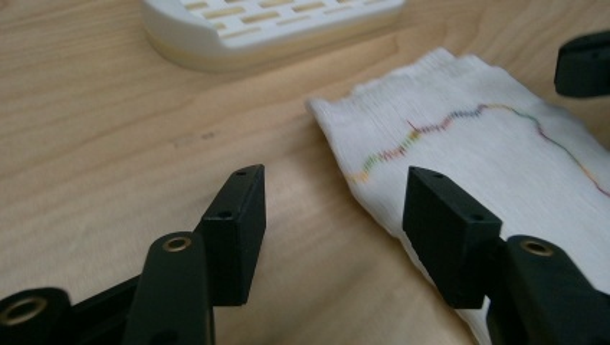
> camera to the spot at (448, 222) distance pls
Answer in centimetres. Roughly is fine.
7
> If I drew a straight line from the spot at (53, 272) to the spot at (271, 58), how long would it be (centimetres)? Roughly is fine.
13
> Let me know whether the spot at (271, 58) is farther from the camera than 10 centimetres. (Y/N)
Y
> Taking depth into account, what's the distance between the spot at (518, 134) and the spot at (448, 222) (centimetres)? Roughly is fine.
12
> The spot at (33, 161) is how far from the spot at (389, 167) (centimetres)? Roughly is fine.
13
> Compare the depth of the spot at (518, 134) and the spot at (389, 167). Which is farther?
spot at (518, 134)
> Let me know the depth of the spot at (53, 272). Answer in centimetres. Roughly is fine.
9
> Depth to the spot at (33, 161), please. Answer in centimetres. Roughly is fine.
11
